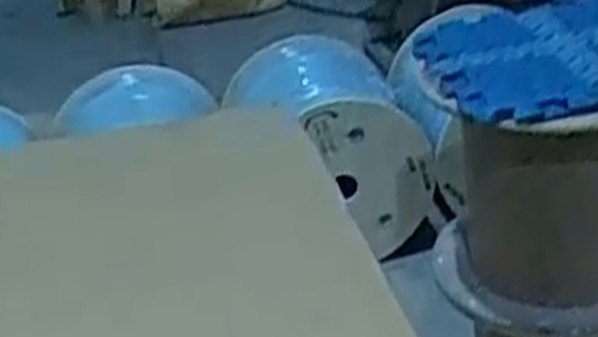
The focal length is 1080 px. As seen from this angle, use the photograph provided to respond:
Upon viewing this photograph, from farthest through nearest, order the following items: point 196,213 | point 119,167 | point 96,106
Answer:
1. point 96,106
2. point 196,213
3. point 119,167

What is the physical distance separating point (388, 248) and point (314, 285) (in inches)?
30.10

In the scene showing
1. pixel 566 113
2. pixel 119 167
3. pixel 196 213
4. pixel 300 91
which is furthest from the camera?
pixel 300 91

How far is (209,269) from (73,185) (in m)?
0.302

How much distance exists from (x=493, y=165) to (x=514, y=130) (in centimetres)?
4.7

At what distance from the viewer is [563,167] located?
1265 mm

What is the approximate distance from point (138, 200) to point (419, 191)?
3.969ft

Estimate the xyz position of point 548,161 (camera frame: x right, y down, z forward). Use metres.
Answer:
(0.291, -0.008, 1.247)

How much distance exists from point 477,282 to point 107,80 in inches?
38.00

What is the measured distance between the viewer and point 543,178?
1255 millimetres

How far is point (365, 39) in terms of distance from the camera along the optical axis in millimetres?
2697

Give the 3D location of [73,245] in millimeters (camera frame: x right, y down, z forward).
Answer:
(-211, 72, 1012)

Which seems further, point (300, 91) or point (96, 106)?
point (300, 91)

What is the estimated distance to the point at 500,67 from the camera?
51.36 inches

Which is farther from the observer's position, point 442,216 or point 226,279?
point 442,216

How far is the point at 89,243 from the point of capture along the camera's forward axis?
102.0 centimetres

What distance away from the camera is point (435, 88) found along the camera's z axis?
1.361 metres

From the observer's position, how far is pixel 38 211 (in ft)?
3.169

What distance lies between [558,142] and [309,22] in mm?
1202

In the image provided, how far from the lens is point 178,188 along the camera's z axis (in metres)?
1.050

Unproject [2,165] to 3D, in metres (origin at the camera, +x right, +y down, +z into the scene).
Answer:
(-0.250, -0.002, 0.916)

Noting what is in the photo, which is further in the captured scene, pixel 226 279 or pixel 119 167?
pixel 226 279

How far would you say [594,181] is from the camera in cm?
131.4
